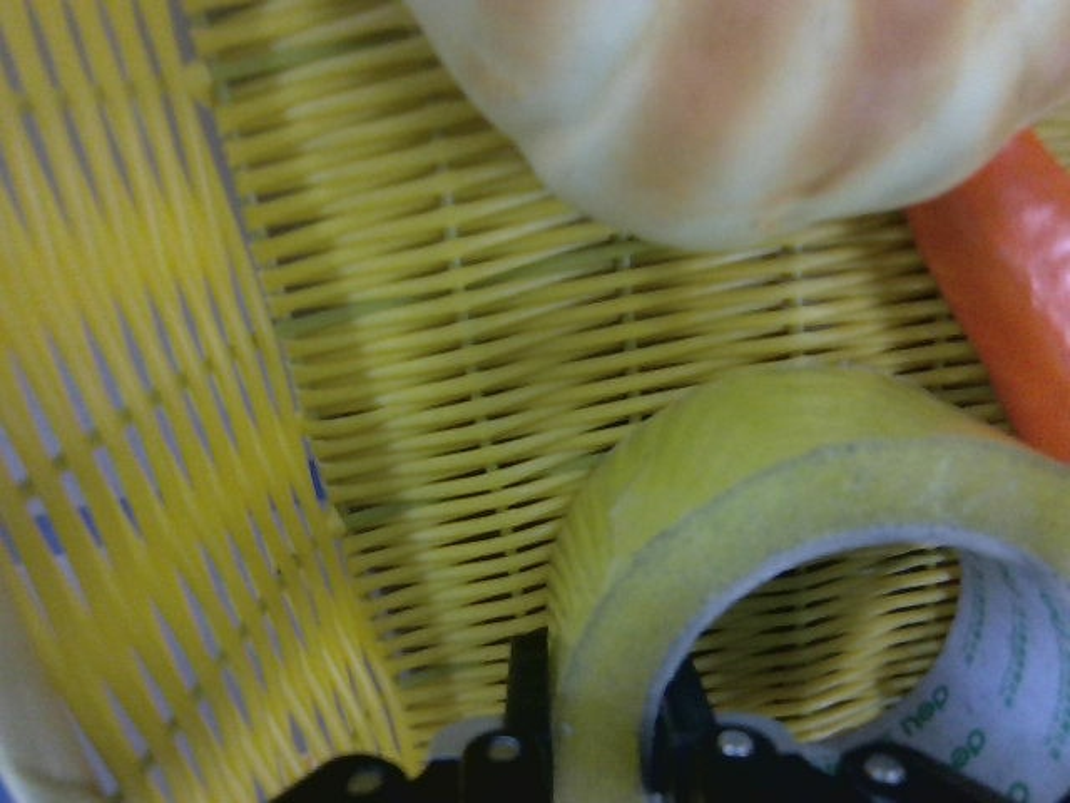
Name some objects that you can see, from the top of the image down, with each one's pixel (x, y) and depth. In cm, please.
- red pepper: [995, 245]; 13.8 cm
- yellow woven basket: [308, 382]; 15.3 cm

